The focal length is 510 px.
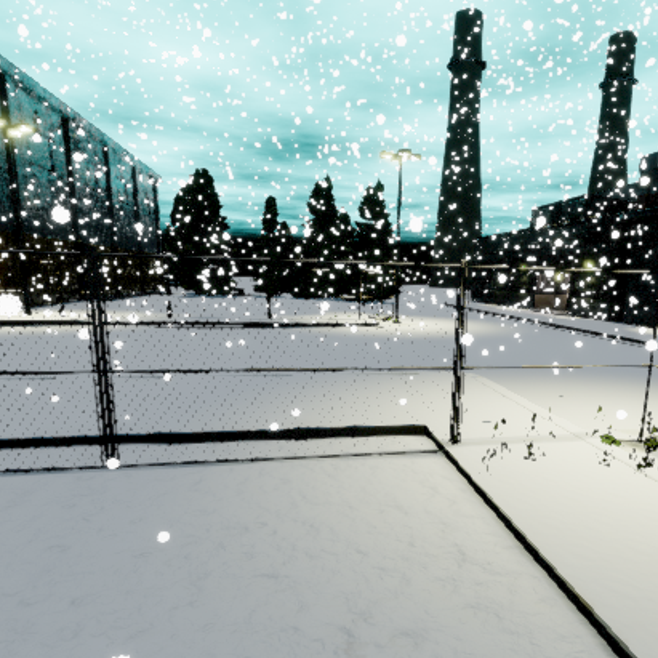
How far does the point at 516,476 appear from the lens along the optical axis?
21.8ft

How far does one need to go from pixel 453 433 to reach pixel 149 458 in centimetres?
476

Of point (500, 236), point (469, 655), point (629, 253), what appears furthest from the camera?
point (500, 236)

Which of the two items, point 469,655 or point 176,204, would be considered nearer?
point 469,655

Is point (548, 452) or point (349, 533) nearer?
point (349, 533)

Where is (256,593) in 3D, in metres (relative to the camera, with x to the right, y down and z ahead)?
(-0.63, 2.38, 4.49)

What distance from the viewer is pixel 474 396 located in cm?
1150

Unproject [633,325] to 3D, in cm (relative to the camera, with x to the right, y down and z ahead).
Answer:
(1969, -19, 3088)

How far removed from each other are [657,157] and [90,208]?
161 ft

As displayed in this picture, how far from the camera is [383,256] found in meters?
56.8

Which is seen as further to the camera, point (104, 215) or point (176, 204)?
point (176, 204)

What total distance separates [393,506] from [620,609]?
2.92m

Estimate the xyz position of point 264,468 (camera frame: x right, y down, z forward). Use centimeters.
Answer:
(-91, 210, 762)

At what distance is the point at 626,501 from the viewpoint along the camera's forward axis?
18.8ft

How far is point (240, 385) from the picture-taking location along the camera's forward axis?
12857 mm

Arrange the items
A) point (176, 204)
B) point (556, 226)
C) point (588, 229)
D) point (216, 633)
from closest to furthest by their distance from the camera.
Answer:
point (216, 633), point (588, 229), point (556, 226), point (176, 204)

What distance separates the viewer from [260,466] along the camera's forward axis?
7.69 meters

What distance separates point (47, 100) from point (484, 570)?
161 ft

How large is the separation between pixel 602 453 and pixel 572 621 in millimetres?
4362

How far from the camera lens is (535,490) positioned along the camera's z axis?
6.16 m

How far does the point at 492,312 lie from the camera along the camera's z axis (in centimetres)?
4185

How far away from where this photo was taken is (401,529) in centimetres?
558

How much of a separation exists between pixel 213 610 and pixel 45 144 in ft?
162
